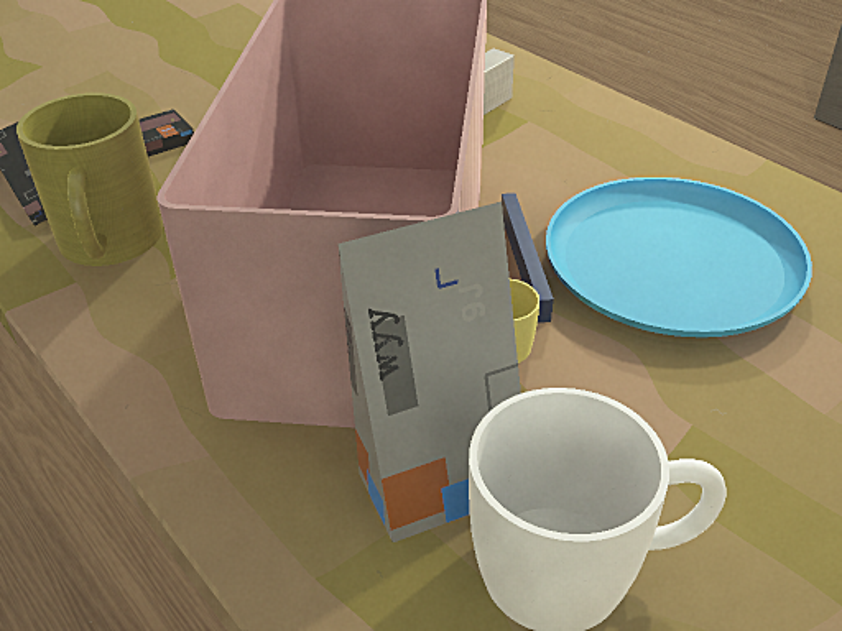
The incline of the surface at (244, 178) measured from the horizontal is 90°.
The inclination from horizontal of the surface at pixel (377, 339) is 73°.
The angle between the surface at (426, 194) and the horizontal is 0°.
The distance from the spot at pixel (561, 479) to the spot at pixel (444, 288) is 11.3 centimeters.
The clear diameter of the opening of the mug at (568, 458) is 7.5 centimeters.
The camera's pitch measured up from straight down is 49°.
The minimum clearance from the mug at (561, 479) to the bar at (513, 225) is 13.9 centimeters.
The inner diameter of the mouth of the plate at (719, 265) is 16.4 centimeters.
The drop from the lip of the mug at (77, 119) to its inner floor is 8.7 centimeters.
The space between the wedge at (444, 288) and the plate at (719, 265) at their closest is 11.1 centimeters.
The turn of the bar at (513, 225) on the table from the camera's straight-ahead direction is 6°.
